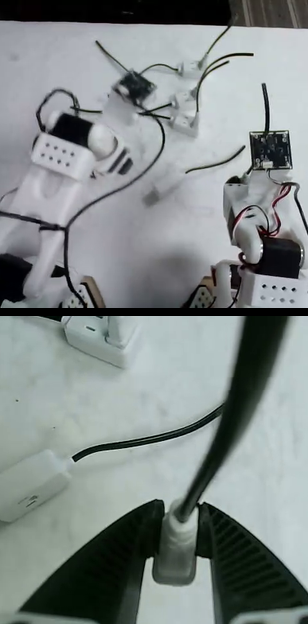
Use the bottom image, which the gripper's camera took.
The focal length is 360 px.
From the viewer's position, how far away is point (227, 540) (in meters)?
0.111

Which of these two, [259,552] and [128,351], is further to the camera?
[128,351]

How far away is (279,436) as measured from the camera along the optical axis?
243 millimetres

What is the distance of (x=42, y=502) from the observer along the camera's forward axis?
9.21 inches

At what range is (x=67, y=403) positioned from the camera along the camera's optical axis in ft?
0.833

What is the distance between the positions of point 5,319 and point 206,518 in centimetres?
23.1

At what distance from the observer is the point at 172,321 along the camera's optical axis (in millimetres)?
271

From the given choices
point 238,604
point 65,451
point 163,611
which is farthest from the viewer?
point 65,451

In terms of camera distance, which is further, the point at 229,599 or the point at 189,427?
the point at 189,427

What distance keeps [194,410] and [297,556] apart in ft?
0.391

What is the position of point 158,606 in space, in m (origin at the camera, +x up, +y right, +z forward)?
(-0.081, 0.003, 0.216)

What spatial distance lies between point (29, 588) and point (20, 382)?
13.6 centimetres

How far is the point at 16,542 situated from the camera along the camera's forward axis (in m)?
0.228

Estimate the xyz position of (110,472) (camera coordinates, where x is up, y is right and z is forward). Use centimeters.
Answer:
(-0.2, -2.8, 23.9)

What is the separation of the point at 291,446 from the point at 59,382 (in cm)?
16.7

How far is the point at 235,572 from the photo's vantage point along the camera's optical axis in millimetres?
96

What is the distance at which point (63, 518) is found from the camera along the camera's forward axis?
232 millimetres

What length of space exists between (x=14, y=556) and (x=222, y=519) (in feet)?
0.496

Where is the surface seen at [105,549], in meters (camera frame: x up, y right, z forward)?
(-0.023, -0.014, 0.108)

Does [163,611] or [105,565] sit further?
[163,611]

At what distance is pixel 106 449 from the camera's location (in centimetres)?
24.3

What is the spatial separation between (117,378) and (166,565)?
167 millimetres

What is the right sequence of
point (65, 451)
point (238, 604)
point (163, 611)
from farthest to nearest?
point (65, 451), point (163, 611), point (238, 604)
